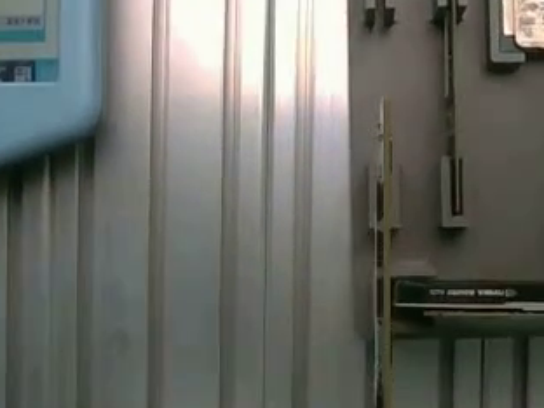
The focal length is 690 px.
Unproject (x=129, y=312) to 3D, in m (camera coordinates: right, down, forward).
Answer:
(-0.077, 0.060, 0.380)

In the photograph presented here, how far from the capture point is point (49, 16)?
36.0 cm

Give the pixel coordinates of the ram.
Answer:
[384, 286]

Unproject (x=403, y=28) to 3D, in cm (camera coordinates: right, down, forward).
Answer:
(7.0, -9.3, 36.5)

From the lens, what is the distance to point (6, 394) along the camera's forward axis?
386 millimetres

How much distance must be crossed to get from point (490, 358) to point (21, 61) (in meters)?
0.287

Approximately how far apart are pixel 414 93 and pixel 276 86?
0.244 ft

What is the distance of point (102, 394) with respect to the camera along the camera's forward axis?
0.379 m

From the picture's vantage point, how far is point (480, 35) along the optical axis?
35.9cm

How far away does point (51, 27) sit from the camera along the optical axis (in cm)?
35.9

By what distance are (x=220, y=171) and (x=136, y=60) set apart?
7.7 centimetres

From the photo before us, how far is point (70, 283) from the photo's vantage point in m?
0.386

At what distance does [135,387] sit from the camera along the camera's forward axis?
14.85 inches

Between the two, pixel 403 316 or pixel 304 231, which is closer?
pixel 403 316

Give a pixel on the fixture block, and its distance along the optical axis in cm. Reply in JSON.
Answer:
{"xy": [532, 215], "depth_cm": 35.1}

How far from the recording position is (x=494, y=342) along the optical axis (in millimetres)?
358

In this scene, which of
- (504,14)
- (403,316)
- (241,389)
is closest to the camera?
(403,316)

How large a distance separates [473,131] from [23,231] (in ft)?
0.820

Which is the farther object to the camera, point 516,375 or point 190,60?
point 190,60
